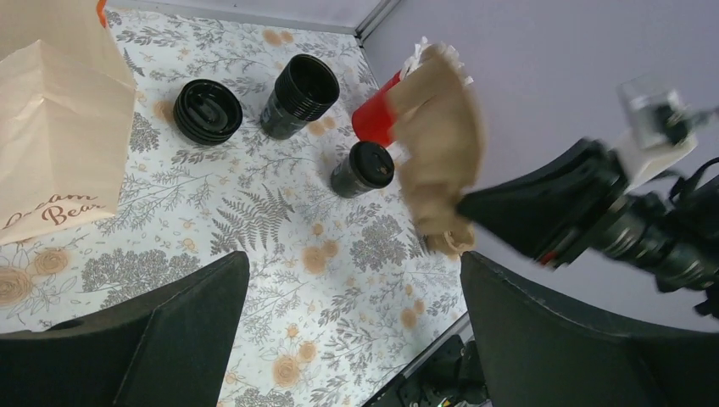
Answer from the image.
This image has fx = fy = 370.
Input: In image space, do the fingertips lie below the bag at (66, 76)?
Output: Yes.
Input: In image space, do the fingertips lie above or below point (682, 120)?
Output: The fingertips appear below point (682, 120) in the picture.
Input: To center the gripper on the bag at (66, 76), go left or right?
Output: It's left for the bag at (66, 76).
